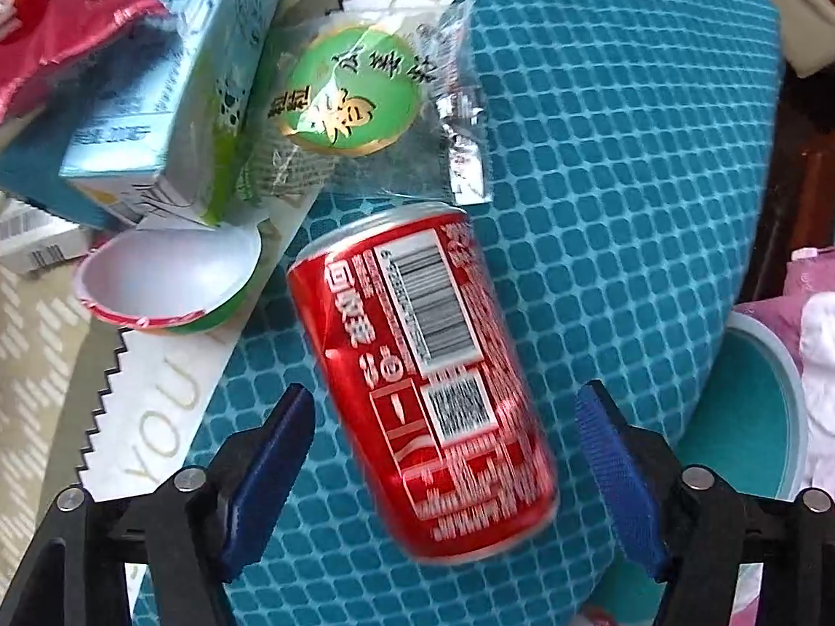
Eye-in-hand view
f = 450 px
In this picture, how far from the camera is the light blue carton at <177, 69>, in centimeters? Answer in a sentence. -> The range from the camera to the light blue carton at <177, 69> is 9.9 centimeters.
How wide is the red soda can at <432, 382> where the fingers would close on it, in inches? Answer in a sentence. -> To fit around the red soda can at <432, 382>, the fingers should spread 1.9 inches.
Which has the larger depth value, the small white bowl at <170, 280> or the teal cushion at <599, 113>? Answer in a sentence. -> When the small white bowl at <170, 280> and the teal cushion at <599, 113> are compared by camera distance, the farther is the teal cushion.
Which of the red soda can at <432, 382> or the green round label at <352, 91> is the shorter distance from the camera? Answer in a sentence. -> Of the two, the red soda can at <432, 382> and the green round label at <352, 91>, the one nearest the camera is the red soda can.
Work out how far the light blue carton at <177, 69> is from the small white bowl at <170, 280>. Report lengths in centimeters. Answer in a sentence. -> The distance from the light blue carton at <177, 69> to the small white bowl at <170, 280> is 6.6 centimeters.
